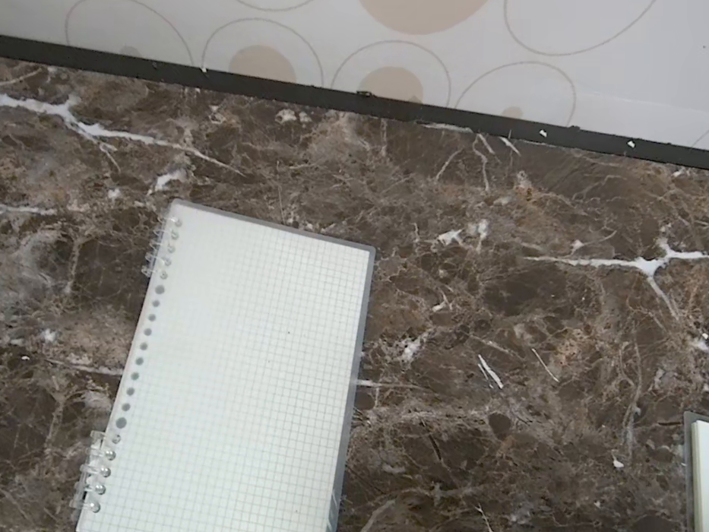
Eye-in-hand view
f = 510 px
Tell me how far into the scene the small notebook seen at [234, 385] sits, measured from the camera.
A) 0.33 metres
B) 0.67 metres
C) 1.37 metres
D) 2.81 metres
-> A)
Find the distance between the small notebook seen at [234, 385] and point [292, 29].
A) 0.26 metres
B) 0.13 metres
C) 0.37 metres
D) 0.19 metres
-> A)
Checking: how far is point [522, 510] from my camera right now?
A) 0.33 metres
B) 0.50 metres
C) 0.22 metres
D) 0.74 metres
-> A)
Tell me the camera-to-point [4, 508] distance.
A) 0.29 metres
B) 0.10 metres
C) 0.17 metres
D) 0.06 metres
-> A)
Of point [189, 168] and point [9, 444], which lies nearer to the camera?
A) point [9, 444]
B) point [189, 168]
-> A)
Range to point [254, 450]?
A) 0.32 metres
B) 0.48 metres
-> A)
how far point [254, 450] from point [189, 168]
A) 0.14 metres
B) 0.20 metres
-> B)
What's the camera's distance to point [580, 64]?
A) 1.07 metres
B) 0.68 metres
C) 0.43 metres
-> C)
